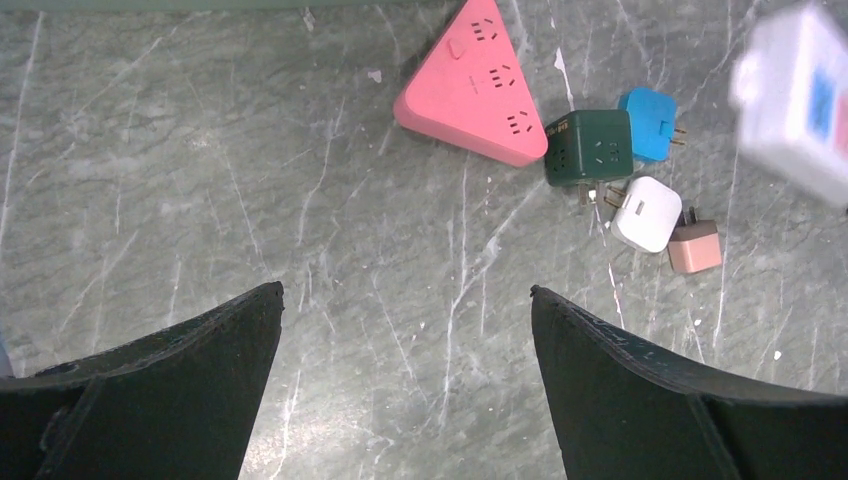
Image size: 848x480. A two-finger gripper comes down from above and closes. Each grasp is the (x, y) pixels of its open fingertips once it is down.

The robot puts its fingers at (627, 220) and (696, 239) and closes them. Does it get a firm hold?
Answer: No

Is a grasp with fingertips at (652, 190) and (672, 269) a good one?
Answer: No

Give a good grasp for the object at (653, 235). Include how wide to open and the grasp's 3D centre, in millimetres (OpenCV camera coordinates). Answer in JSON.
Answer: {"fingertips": [[631, 258], [646, 172]], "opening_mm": 87, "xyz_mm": [212, -27, 422]}

